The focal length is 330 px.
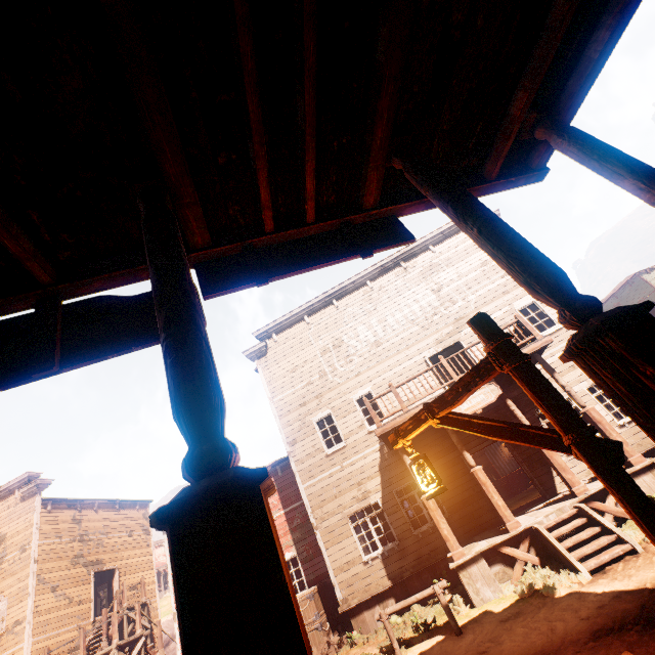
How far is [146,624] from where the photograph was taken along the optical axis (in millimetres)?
17562

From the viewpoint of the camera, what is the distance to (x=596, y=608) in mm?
5379

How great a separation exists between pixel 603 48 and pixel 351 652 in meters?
14.3

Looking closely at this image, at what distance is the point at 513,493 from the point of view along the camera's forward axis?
58.4 feet

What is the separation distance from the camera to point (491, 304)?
1456cm

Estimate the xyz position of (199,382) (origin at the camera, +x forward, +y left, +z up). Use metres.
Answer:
(1.35, 0.53, -0.23)

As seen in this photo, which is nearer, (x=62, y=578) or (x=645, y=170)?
(x=645, y=170)

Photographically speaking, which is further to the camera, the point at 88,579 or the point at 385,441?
the point at 88,579

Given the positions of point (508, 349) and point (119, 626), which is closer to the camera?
point (508, 349)

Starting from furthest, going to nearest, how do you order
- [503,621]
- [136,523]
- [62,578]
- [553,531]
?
[136,523] > [62,578] > [553,531] > [503,621]

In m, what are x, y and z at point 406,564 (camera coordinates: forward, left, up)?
(11.18, -2.71, -8.09)

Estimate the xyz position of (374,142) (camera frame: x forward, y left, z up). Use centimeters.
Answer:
(262, -37, 148)

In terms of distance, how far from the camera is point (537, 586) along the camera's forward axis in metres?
7.37

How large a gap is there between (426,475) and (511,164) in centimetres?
1135

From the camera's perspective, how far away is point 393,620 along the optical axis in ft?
33.8

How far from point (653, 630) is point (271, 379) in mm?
13740

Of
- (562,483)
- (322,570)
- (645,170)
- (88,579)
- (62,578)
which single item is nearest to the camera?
(645,170)

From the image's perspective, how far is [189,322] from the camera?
1.54 metres

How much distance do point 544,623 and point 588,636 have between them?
44.3 inches

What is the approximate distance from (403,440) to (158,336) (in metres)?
2.53

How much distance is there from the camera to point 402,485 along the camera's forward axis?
40.3 feet

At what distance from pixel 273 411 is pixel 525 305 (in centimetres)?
1208

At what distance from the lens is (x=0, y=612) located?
15375 millimetres
